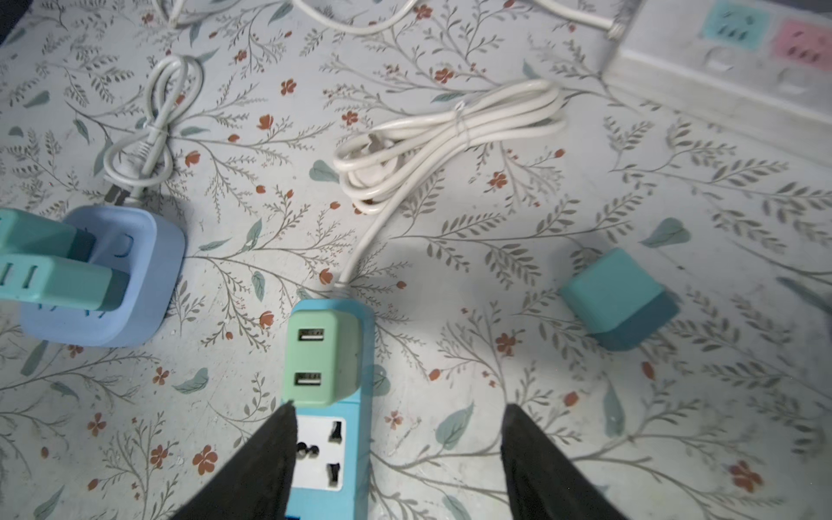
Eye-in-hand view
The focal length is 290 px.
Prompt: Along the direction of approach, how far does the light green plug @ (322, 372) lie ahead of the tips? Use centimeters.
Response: 3.3 cm

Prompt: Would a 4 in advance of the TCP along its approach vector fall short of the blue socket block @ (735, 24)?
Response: yep

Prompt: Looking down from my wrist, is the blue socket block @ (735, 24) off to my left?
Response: nope

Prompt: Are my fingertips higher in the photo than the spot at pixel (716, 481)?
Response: yep

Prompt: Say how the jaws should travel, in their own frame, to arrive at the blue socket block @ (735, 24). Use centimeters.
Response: right 23.4 cm, up 12.9 cm and forward 18.2 cm

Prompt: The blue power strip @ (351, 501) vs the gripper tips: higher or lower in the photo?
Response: lower

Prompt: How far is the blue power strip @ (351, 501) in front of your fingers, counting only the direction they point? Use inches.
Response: 0.9 in

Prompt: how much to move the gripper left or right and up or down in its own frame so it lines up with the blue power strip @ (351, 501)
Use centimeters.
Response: left 2.5 cm and down 9.3 cm

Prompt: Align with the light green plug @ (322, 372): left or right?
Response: left

